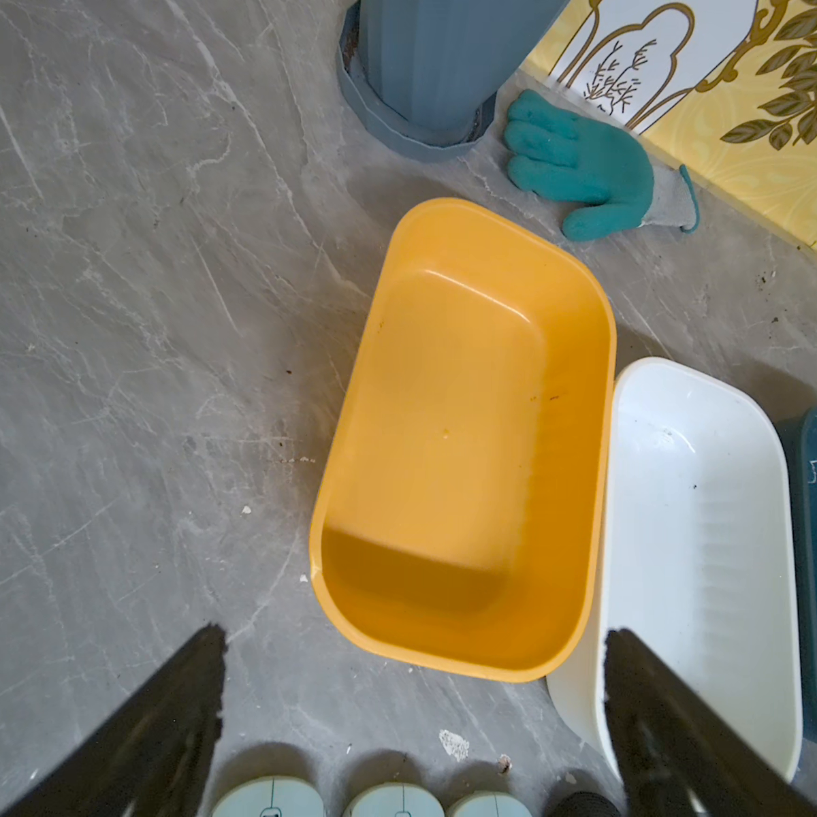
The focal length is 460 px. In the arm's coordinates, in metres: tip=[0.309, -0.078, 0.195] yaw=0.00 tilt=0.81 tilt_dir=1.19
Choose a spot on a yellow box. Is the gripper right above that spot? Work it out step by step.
Yellow box: at (463, 439)
Spot straight below the gripper: (290, 577)
Gap right in the picture ≈ 0.112 m
Gap up in the picture ≈ 0.081 m
Picture right, in the arm's axes = (cos(yaw), sin(yaw)) = (cos(0.00), sin(0.00)) = (1.000, 0.000)
Picture up, in the arm's axes = (-sin(yaw), cos(yaw)) = (0.000, 1.000)
Move = gap right · picture right + gap up · picture up = 0.112 · (1.000, 0.000) + 0.081 · (0.000, 1.000) = (0.112, 0.081) m
New position = tip + move = (0.309, -0.078) + (0.112, 0.081) = (0.421, 0.003) m
Distance to move = √(0.112² + 0.081²) = 0.138 m
Lined up (within 0.02 m)? 0.138 ≥ 0.02, so no
